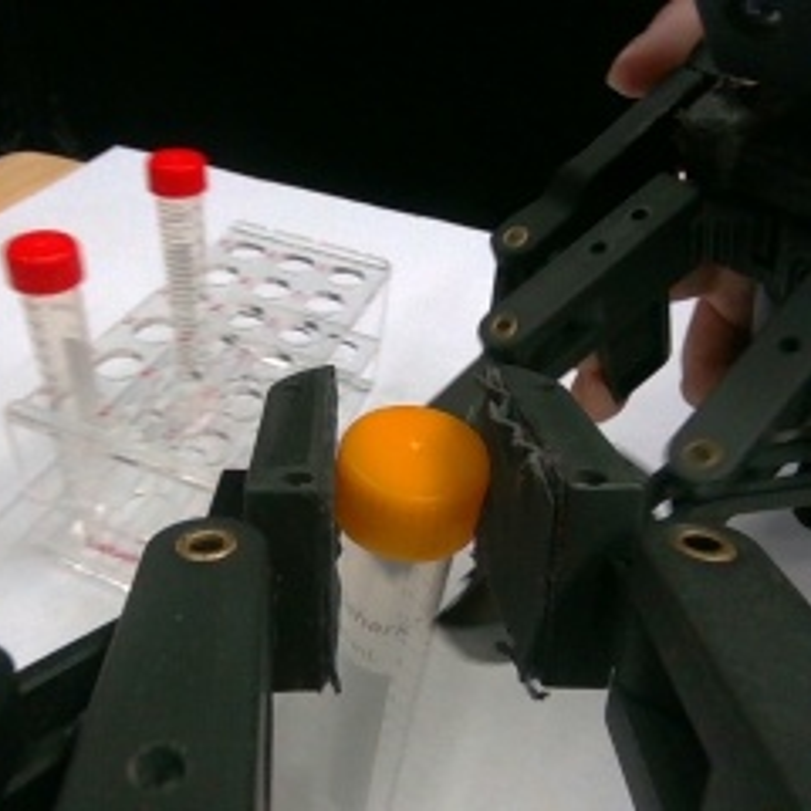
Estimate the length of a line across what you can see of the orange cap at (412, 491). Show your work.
Real span ~ 2.0 cm
Opposite edges: (412, 407), (412, 559)
Span in pixels = 559 - 407 = 152 px
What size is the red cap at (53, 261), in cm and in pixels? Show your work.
Real span ~ 1.9 cm
Opposite edges: (8, 261), (79, 261)
Span in pixels = 79 - 8 = 71 px
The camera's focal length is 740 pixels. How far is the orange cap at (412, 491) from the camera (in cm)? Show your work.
Distance from the camera = focal length * real span / span in pixels = 740 * 2.0 / 152 = 9.7 cm
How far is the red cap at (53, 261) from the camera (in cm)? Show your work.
Distance from the camera = focal length * real span / span in pixels = 740 * 1.9 / 71 = 19.8 cm
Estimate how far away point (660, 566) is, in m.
0.066
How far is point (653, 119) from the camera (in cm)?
15.2
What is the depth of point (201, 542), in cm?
7.1
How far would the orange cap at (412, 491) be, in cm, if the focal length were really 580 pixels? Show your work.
Distance from the camera = focal length * real span / span in pixels = 580 * 2.0 / 152 = 7.6 cm
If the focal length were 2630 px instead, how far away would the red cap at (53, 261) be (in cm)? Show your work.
Distance from the camera = focal length * real span / span in pixels = 2630 * 1.9 / 71 = 70.4 cm
